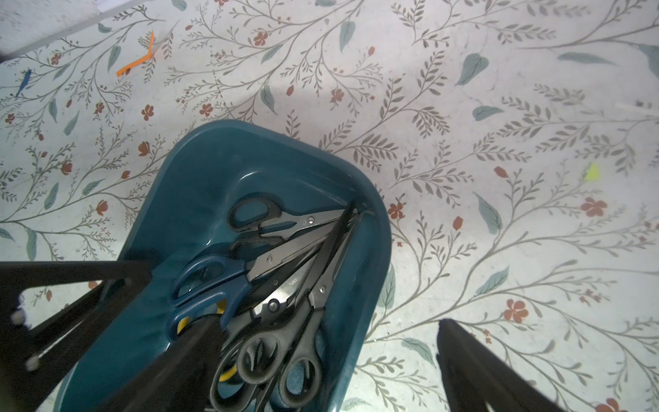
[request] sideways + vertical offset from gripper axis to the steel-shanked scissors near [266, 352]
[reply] 4.9cm to the left, 9.4cm down
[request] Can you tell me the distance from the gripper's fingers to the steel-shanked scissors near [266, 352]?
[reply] 11.7cm
